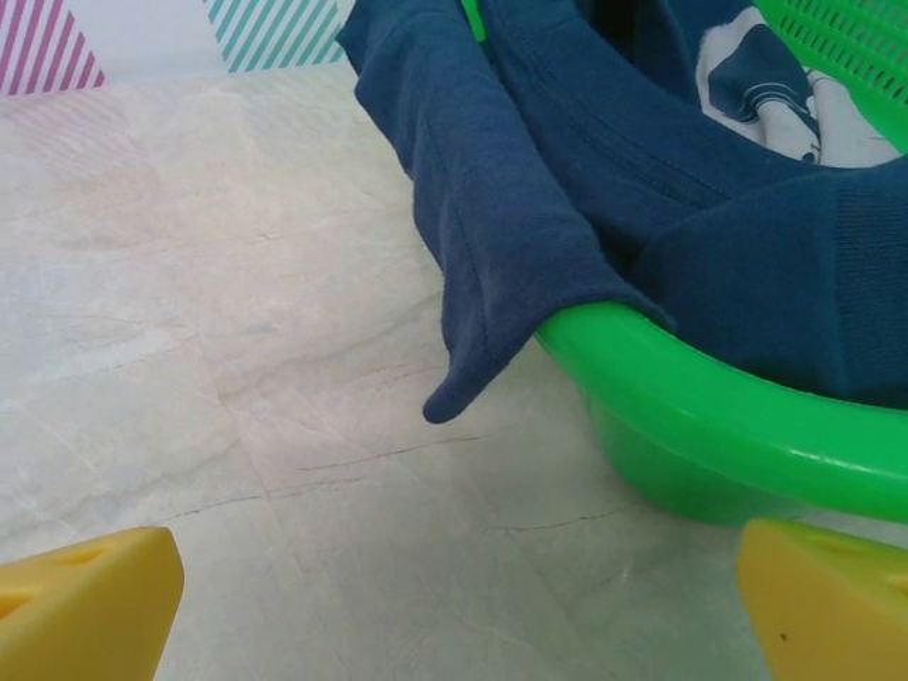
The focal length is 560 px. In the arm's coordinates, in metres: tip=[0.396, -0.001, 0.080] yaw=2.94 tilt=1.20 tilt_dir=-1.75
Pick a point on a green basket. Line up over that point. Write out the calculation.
Green basket: at (710, 419)
Where the gripper would land: (471, 657)
Gap right in the image ~ 0.037 m
Gap up in the image ~ 0.008 m
Image right, in the arm's axes = (cos(yaw), sin(yaw)) = (cos(2.94), sin(2.94)) = (-0.980, 0.200)
Image up, in the arm's axes = (-sin(yaw), cos(yaw)) = (-0.200, -0.980)
Move = gap right * image right + gap up * image up = 0.037 * (-0.980, 0.200) + 0.008 * (-0.200, -0.980) = (-0.038, 0.000) m
New position = tip + move = (0.396, -0.001) + (-0.038, 0.000) = (0.358, -0.001) m
Length of the move = sqrt((-0.038)**2 + 0.000**2) = 0.038 m
Lined up before moving (within 0.02 m)? 0.038 >= 0.02, so no
